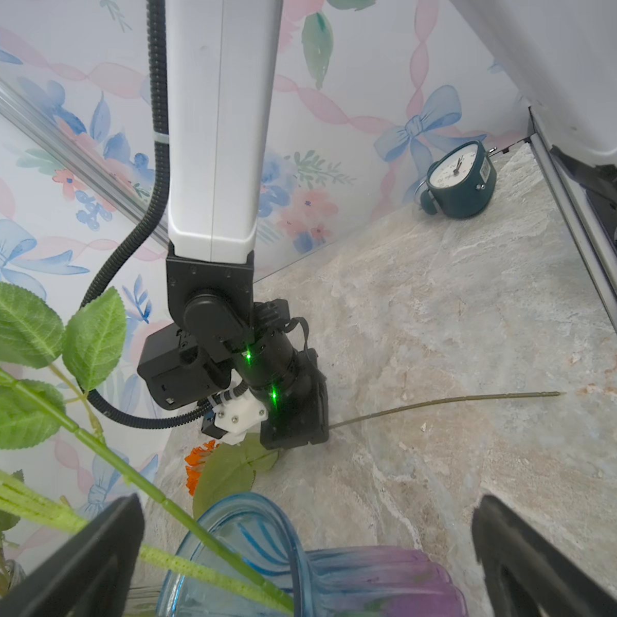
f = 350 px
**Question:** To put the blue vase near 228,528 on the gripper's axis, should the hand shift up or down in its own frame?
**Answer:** Shift down.

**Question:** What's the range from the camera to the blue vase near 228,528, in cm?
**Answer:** 19.4 cm from the camera.

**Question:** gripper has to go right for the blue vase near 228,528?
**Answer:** No.

